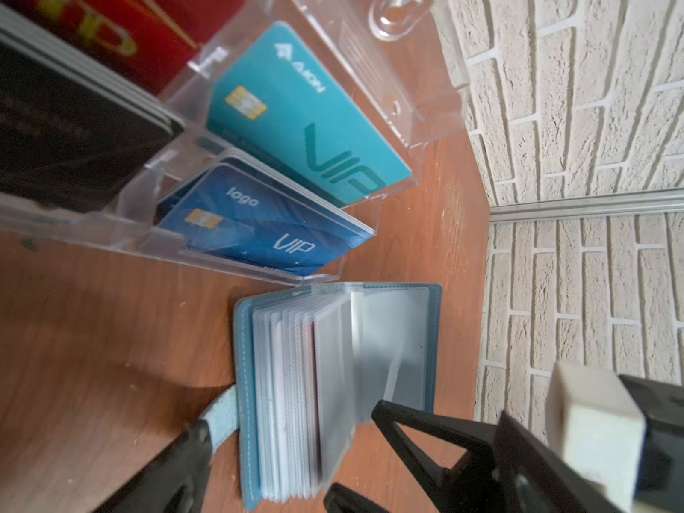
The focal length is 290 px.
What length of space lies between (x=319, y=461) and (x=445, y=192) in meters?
0.380

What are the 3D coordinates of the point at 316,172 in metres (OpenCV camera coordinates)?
(-0.011, -0.035, 0.133)

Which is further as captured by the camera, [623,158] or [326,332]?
[623,158]

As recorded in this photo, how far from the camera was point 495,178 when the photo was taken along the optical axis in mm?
664

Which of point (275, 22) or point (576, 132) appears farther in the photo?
point (576, 132)

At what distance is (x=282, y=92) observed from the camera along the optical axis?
0.306 ft

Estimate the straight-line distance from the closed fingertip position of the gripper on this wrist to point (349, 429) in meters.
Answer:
0.108

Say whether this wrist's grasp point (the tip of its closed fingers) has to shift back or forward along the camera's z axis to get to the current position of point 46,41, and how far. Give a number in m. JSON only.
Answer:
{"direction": "back", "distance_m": 0.035}

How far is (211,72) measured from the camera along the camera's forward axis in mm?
83

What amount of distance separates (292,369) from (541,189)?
2.436 feet

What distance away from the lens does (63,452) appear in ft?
0.320

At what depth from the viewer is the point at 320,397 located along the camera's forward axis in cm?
15.0

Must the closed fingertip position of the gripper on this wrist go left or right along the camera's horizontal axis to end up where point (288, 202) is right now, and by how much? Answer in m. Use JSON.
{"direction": "left", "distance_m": 0.024}

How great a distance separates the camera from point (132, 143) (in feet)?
0.253

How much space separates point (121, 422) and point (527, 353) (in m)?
0.742

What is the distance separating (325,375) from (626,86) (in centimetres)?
58.8

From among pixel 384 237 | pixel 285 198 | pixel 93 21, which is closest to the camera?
pixel 93 21

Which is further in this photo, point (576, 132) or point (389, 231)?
point (576, 132)

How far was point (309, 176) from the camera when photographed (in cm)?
13.5

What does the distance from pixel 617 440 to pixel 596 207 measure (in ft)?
2.480

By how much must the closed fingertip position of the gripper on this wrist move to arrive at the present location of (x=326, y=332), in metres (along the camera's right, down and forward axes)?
(-0.011, -0.015, 0.065)

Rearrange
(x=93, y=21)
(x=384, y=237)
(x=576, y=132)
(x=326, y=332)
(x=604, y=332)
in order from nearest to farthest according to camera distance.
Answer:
(x=93, y=21) < (x=326, y=332) < (x=384, y=237) < (x=576, y=132) < (x=604, y=332)

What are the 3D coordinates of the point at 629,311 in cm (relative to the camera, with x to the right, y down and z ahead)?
(58.6, 10.5, 55.9)

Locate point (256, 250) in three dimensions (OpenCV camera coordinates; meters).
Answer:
(-0.040, -0.002, 0.137)

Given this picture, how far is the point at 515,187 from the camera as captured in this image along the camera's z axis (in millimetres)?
674

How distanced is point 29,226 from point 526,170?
0.747m

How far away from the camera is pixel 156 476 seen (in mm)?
70
